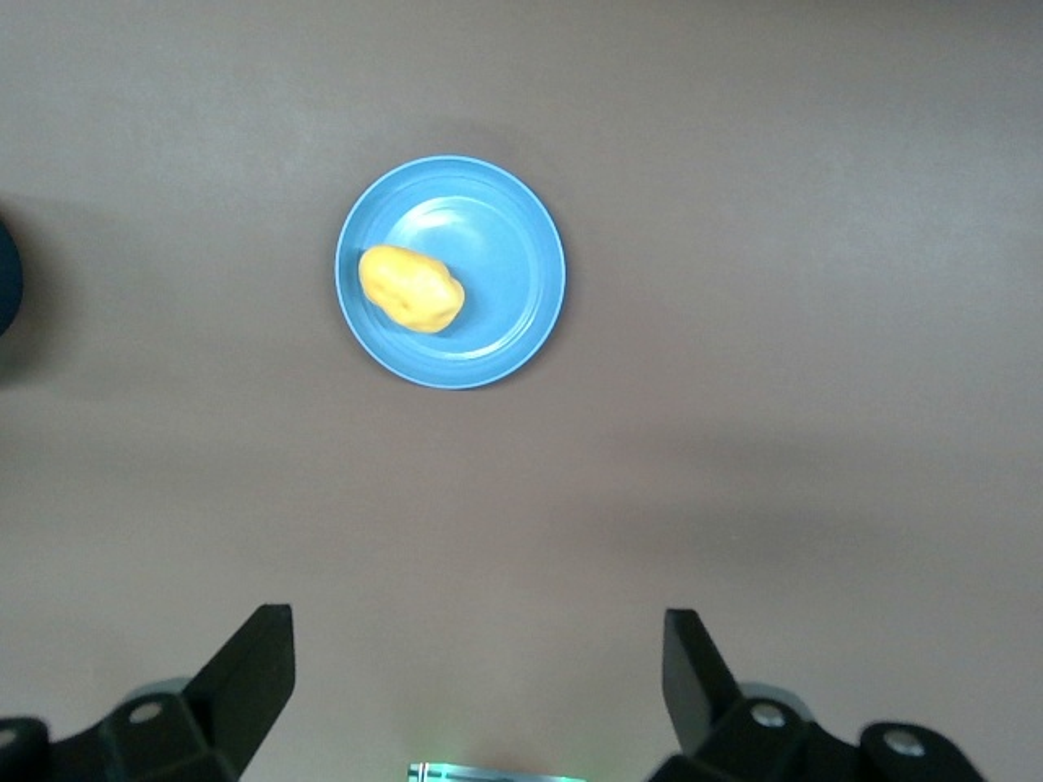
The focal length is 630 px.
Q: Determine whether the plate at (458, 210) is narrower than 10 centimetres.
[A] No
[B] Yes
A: [A]
